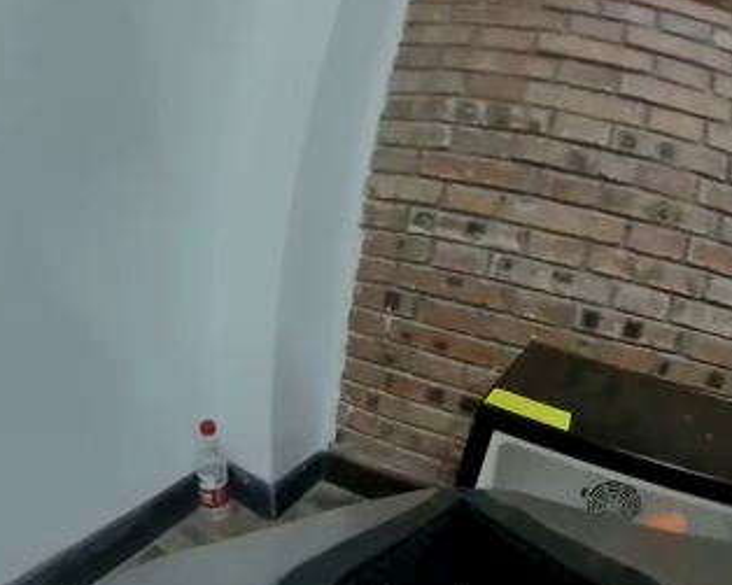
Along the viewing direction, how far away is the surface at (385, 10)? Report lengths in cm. Roughly 65.0 cm from the viewpoint.
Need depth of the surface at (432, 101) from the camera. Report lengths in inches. 26.6 in or so.
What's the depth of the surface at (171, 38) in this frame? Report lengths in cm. 47.1 cm or so.
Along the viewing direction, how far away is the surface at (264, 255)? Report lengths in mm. Maybe 632 mm.
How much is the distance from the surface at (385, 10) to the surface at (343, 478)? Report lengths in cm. Best guess: 107.3 cm.
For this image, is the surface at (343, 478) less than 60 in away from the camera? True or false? True.
